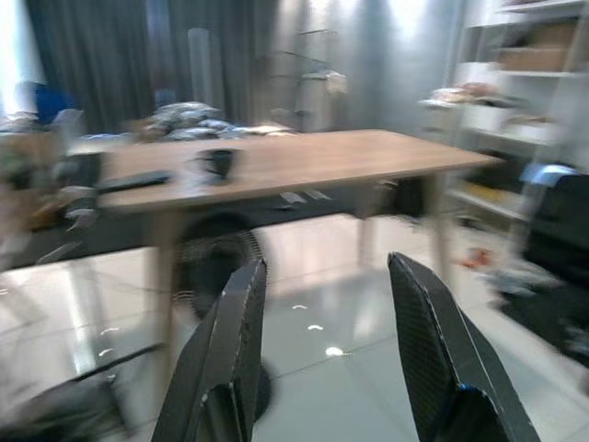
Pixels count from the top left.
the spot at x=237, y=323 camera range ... 78 mm
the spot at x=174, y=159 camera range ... 1037 mm
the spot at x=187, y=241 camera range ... 888 mm
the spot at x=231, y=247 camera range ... 949 mm
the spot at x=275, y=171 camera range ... 933 mm
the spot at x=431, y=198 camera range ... 1294 mm
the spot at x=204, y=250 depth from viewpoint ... 903 mm
